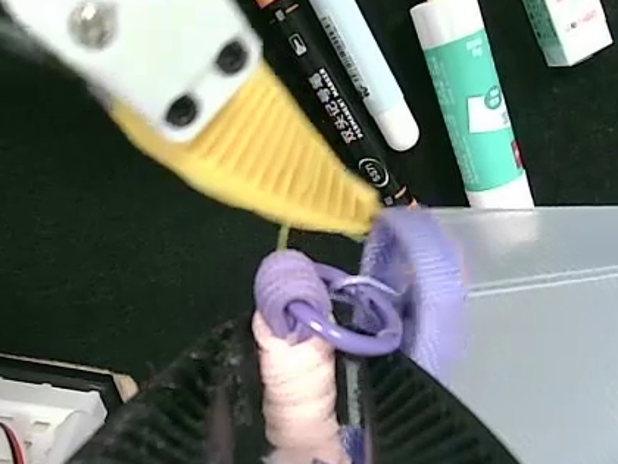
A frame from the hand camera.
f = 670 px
Input: Looking at this photo, what's the depth of the spot at pixel (400, 27)?
Output: about 21.6 centimetres
Input: How far away from the viewer does the spot at pixel (440, 5) sit?
Output: about 20.3 centimetres
Input: what is distance of the spot at pixel (149, 342) to the camera
Output: about 23.4 centimetres
Input: How far is the spot at pixel (199, 313) from me, looking through this camera?
Output: about 23.3 centimetres
Input: Quick one: depth of the spot at pixel (337, 105)?
Output: about 21.2 centimetres
Input: Taking depth into account, what's the distance between the spot at pixel (149, 342) and the spot at pixel (440, 5)?
Output: about 14.6 centimetres
Input: Give me the range from the camera to the spot at pixel (115, 295).
Output: about 22.8 centimetres
Input: Estimate, in the real 3D scene, the distance from the spot at pixel (400, 27) to the spot at pixel (337, 105).
Output: about 3.3 centimetres
